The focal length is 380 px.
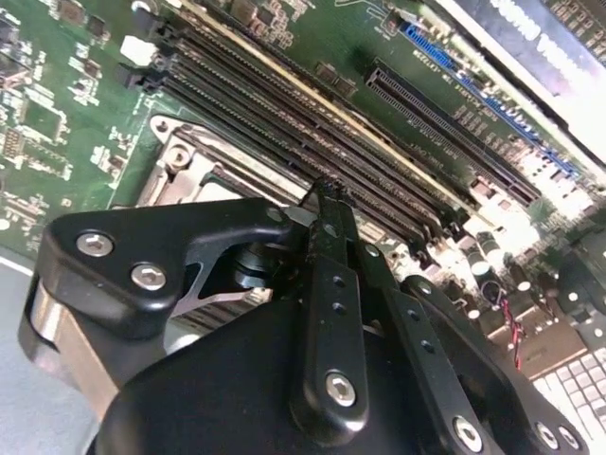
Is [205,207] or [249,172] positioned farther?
[249,172]

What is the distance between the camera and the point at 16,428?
16.0 cm

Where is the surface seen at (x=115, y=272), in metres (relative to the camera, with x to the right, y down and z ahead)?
(-0.034, 0.008, 0.067)

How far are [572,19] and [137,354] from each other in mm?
164

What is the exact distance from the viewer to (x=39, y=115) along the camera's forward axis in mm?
161

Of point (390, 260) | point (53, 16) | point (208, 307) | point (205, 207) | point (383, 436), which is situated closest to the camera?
point (383, 436)

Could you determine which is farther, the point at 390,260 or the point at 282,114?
the point at 390,260

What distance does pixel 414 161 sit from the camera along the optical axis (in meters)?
0.138

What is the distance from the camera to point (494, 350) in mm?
99

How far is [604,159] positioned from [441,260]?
0.091 m

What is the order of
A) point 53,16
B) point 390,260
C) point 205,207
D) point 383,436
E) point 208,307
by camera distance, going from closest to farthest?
point 383,436 → point 205,207 → point 53,16 → point 390,260 → point 208,307

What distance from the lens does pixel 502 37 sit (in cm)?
7.1

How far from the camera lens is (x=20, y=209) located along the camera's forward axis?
7.52 inches

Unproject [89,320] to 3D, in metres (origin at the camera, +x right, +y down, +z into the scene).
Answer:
(-0.038, 0.017, 0.067)

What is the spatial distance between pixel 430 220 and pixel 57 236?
0.486 ft

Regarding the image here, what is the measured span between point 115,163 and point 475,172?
16.1 centimetres

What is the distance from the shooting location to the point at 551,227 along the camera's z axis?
0.176m

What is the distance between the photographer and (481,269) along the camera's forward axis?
18.3cm

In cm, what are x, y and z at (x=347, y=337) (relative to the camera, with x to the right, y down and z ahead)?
(0.9, 2.2, 7.4)

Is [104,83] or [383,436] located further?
[104,83]

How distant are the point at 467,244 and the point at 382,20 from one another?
96 mm

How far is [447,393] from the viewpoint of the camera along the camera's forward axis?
70 mm

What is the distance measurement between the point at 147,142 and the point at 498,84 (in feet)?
0.460
